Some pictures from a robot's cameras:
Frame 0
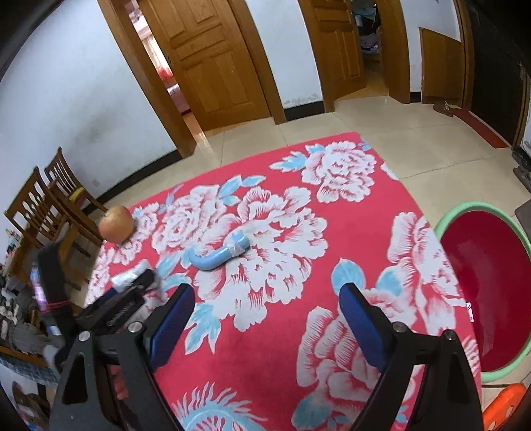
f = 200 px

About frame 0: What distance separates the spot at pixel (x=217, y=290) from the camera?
approximately 20.4 cm
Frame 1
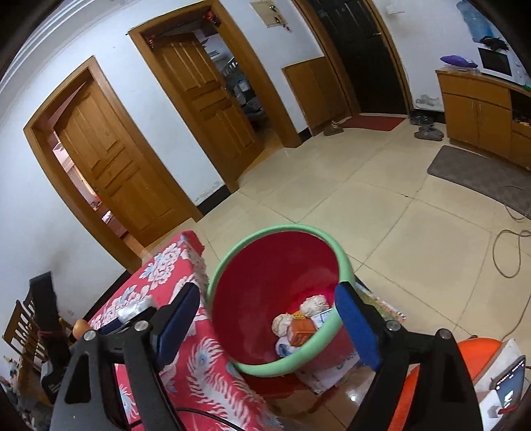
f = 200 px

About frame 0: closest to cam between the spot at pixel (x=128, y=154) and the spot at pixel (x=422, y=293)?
the spot at pixel (x=422, y=293)
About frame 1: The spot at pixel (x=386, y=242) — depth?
approximately 81.1 cm
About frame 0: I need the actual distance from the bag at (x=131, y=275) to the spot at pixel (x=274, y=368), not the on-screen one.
approximately 19.9 cm
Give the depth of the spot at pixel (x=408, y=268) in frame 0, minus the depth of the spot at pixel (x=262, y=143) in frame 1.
-243.7 cm
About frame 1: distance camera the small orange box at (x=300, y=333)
approximately 36.7 cm
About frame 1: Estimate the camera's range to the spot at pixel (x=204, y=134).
approximately 163.0 cm
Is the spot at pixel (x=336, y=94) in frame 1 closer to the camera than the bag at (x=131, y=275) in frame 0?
no
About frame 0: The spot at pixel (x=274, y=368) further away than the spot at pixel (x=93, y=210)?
no
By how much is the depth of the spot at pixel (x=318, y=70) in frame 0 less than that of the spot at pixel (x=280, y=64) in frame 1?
43.2 cm
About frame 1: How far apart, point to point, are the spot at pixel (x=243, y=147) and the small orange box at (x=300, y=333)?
approximately 229.5 cm
